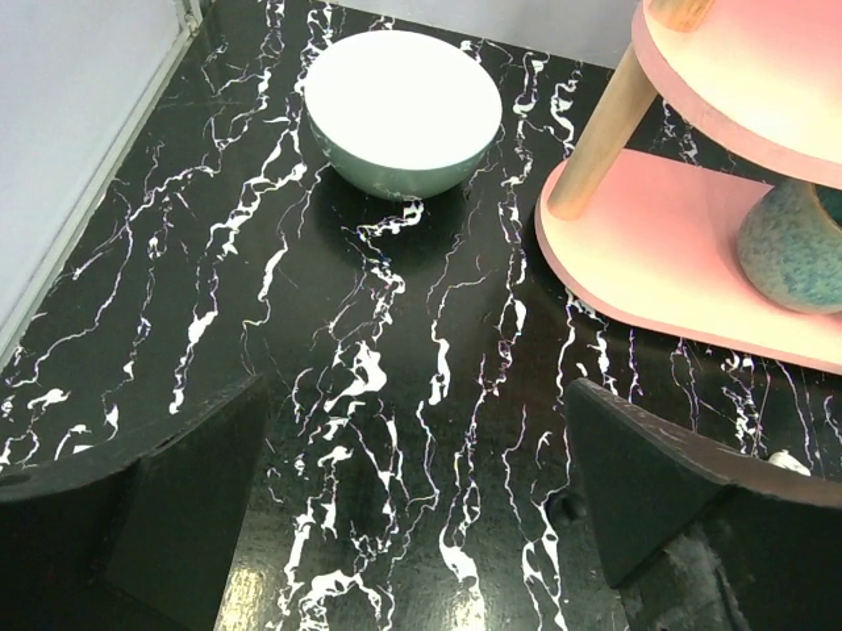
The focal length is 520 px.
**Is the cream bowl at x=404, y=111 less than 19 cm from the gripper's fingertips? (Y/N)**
N

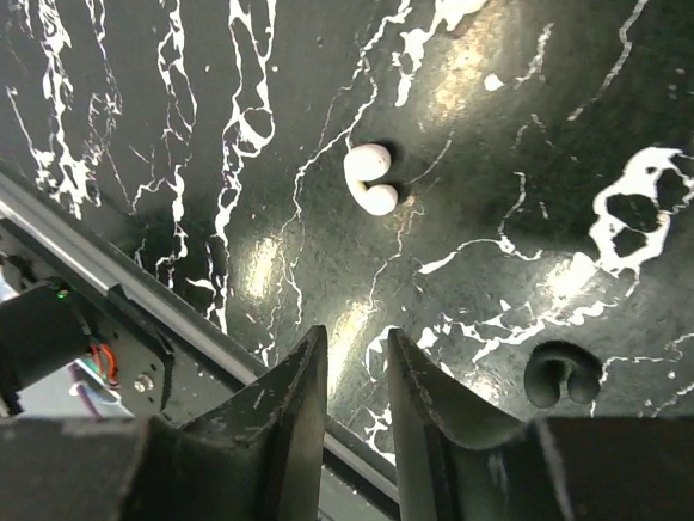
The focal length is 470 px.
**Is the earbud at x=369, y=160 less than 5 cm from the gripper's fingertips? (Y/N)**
N

